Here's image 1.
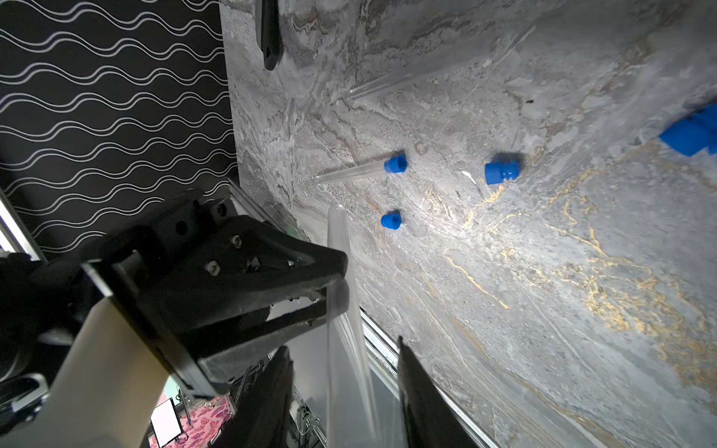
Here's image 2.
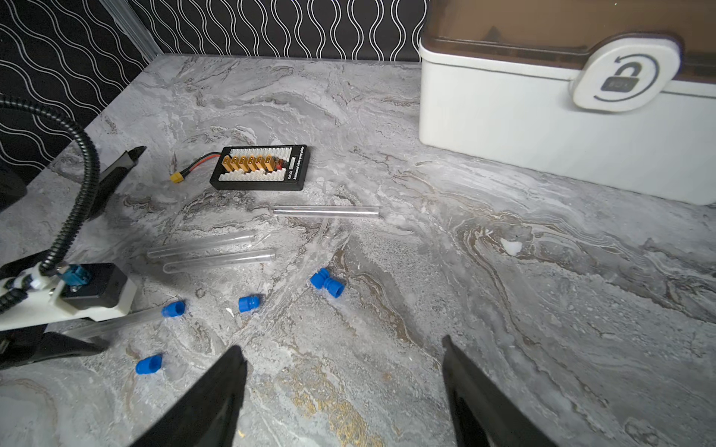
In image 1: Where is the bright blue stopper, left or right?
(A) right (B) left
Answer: A
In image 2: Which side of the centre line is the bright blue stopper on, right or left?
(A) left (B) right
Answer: A
